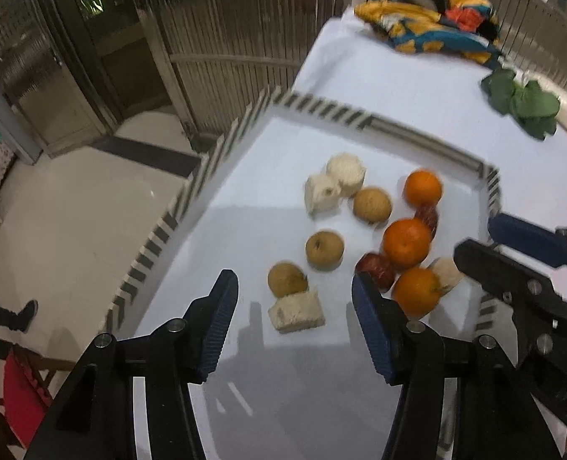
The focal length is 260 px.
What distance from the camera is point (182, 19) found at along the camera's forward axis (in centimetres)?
58.5

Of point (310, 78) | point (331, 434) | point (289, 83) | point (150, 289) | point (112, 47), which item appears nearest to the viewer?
point (331, 434)

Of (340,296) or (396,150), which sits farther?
(396,150)

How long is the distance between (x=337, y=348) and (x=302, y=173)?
13.8 centimetres

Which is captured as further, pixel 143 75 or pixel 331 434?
pixel 143 75

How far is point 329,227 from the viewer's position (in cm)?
18.8

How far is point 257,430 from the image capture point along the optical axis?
131 millimetres

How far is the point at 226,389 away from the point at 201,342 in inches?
3.88

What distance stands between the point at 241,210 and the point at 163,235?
2.52 inches

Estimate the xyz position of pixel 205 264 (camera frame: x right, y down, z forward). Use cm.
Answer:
(-5.7, 2.5, 18.1)

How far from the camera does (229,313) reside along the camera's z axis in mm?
108

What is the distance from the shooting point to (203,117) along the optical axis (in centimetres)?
104.1

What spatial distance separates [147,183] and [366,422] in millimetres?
1370

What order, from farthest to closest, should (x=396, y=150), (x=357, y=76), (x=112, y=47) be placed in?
(x=112, y=47) → (x=357, y=76) → (x=396, y=150)

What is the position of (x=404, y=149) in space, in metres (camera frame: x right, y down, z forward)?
(0.107, -0.070, 0.203)

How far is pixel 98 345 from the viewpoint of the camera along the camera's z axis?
0.064m

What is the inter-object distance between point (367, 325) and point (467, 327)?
0.110 meters

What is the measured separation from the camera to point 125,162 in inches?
50.77

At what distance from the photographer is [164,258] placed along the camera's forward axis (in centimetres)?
17.2

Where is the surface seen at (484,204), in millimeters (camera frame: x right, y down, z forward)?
(176, -20, 176)

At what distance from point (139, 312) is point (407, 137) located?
25.2 centimetres

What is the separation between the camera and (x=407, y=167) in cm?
20.7

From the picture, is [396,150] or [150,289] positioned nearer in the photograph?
[150,289]
